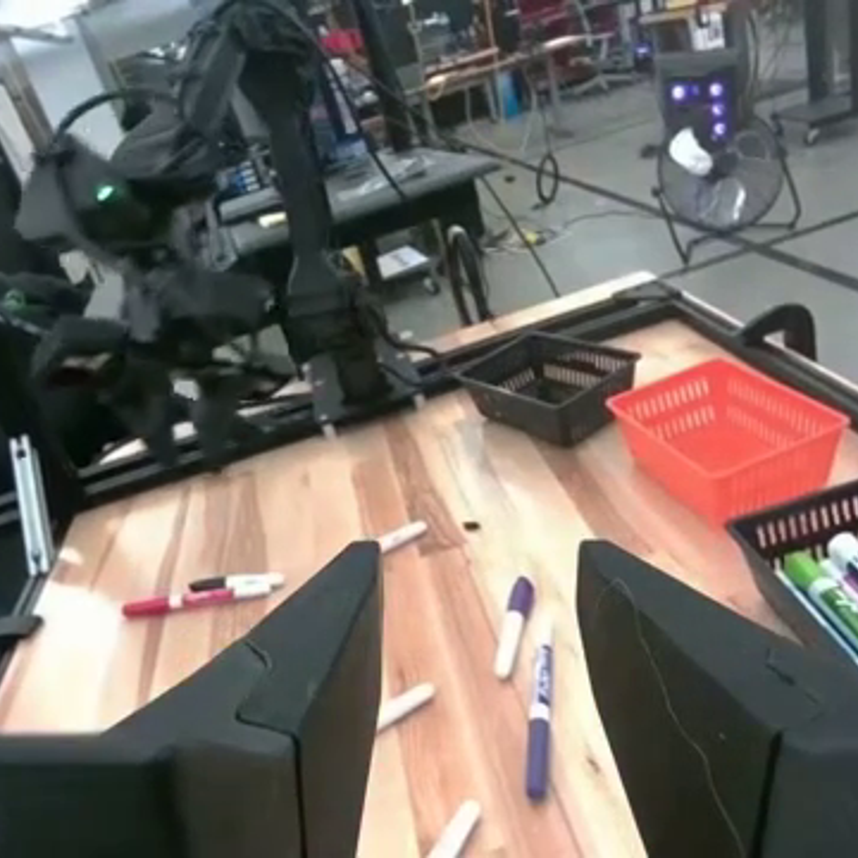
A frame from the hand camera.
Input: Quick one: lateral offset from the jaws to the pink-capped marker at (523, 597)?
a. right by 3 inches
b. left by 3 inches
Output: a. right by 3 inches
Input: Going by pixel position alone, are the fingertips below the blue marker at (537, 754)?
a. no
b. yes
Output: a. no
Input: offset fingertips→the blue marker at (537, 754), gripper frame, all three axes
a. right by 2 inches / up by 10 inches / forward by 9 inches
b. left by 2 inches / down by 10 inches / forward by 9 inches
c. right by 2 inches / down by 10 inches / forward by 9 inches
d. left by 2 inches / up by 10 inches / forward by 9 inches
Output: c. right by 2 inches / down by 10 inches / forward by 9 inches
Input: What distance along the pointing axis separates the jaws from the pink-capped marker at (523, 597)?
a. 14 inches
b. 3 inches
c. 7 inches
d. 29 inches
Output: a. 14 inches
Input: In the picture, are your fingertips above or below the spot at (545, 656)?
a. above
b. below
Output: a. above
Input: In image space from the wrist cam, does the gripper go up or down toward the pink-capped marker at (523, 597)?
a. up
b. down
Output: b. down
